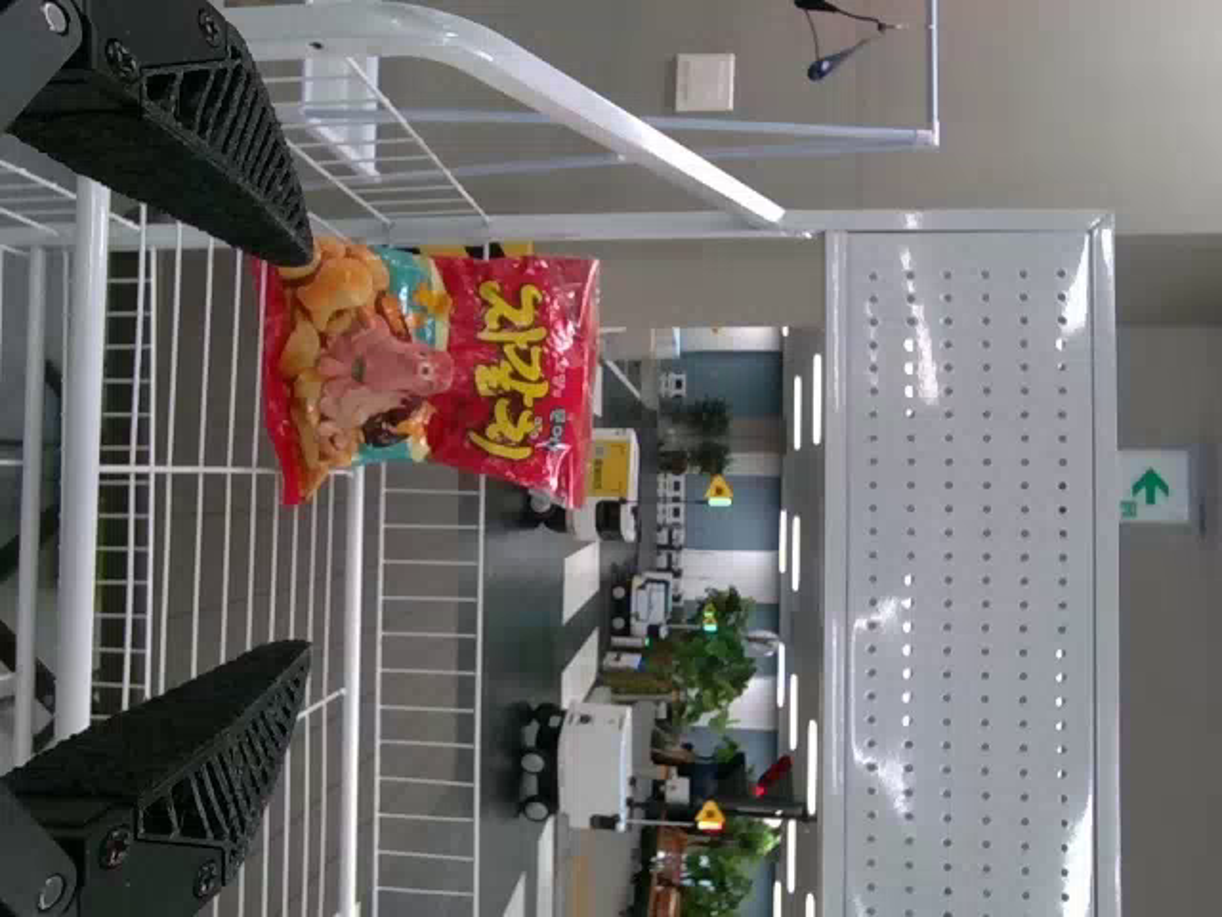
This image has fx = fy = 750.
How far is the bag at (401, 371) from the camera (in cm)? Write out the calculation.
True size ≈ 20.9 cm
Edges: (263, 371), (592, 373)
Apparent size = √((592 - 263)² + (373 - 371)²) = 329 px
Distance from the camera = focal length × true size / apparent size = 750 × 20.9 / 329 = 47.6 cm
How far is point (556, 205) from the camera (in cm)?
158.0
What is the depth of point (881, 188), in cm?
148.0
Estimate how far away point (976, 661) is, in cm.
50.4
